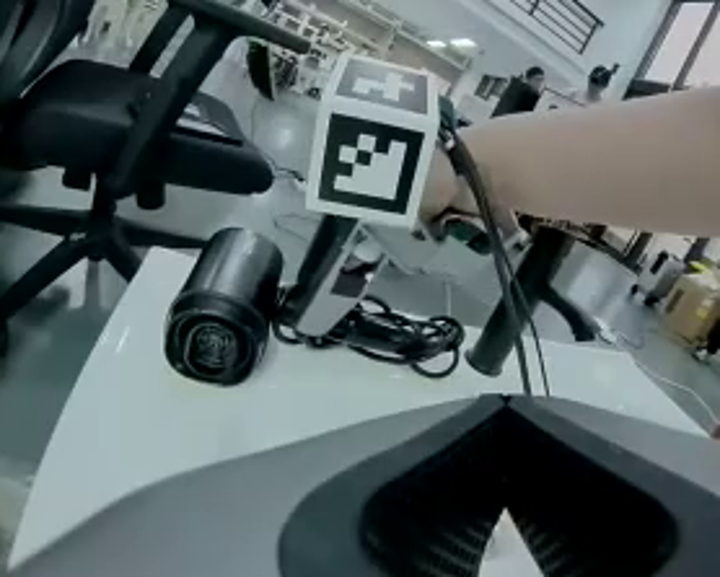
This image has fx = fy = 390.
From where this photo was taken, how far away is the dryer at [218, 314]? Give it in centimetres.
The depth is 26.4 cm.
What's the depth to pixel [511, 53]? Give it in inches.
Roughly 197.5 in from the viewpoint.
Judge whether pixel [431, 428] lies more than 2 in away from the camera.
Yes
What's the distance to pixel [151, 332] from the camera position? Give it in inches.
Approximately 11.9 in.
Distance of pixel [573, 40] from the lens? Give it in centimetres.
Depth: 493.1 cm.
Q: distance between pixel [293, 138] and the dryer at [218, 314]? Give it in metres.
2.915 m
